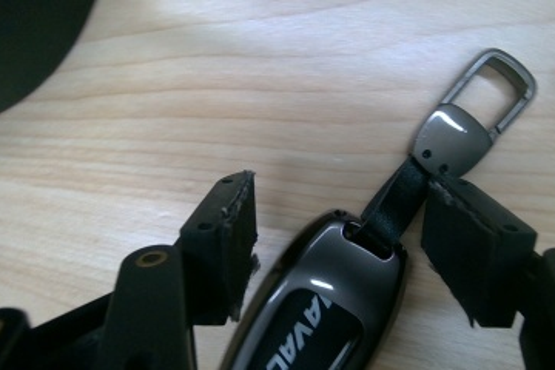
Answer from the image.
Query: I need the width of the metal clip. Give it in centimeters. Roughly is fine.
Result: 2 centimeters
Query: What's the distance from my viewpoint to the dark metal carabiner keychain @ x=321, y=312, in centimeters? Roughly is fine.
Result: 8 centimeters
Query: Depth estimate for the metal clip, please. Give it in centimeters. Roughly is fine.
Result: 9 centimeters
